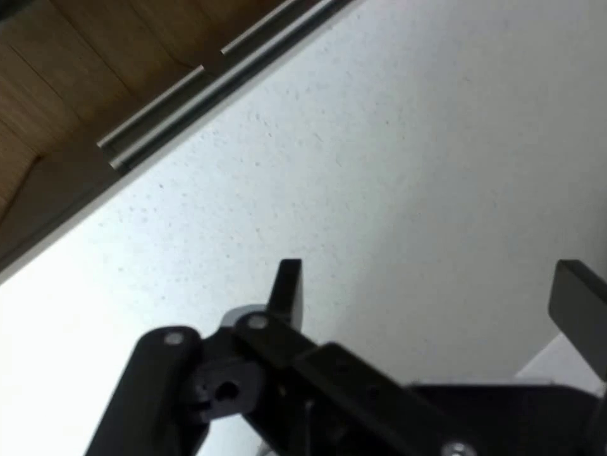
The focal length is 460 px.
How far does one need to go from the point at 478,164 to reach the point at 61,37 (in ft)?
3.45

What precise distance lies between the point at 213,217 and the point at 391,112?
217mm

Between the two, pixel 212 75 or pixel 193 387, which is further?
pixel 212 75

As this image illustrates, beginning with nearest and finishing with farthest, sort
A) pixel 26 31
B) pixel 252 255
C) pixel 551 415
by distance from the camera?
pixel 551 415
pixel 252 255
pixel 26 31

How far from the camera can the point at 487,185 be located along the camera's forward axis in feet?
1.90

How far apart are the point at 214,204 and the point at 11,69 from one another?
97.3cm

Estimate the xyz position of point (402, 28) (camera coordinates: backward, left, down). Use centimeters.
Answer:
(-46.1, -10.0, -20.1)

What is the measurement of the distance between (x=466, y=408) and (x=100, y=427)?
0.220 ft

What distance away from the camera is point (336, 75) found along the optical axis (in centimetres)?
45.4

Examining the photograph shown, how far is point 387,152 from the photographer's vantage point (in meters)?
0.51

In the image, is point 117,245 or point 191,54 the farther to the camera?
point 191,54

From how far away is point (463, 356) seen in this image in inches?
26.73

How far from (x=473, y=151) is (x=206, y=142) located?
0.32 meters

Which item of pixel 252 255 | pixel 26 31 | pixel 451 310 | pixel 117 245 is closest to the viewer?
pixel 117 245

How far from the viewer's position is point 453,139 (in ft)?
1.75

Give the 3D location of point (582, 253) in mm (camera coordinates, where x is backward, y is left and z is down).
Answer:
(-700, -440, 39)

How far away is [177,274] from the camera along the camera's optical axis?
47.4cm

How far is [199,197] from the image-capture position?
1.495 feet

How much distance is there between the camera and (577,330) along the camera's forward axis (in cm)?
13.7

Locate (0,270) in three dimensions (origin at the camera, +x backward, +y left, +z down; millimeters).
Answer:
(-457, 282, 40)

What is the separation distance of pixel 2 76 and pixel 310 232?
40.14 inches

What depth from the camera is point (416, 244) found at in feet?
1.87

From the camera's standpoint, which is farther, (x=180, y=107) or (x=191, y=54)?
(x=191, y=54)
